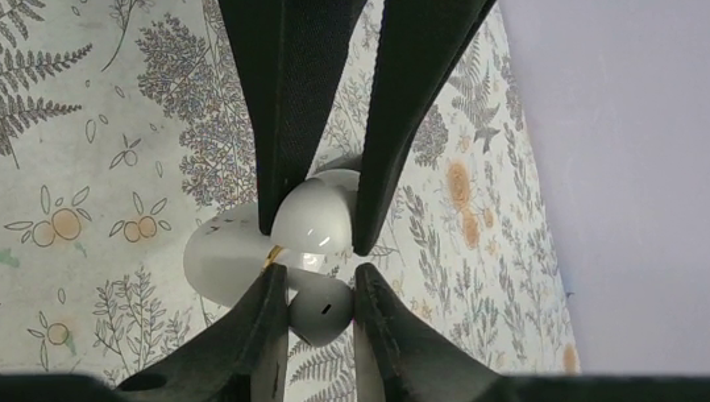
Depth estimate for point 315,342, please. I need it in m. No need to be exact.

It's about 0.14 m away.

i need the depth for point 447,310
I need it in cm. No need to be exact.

That's 45 cm.

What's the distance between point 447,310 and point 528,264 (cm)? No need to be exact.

The distance is about 17 cm.

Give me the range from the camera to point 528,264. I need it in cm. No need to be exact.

Its depth is about 58 cm.

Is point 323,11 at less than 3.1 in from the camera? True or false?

False.

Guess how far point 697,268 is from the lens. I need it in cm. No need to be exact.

Around 58 cm.

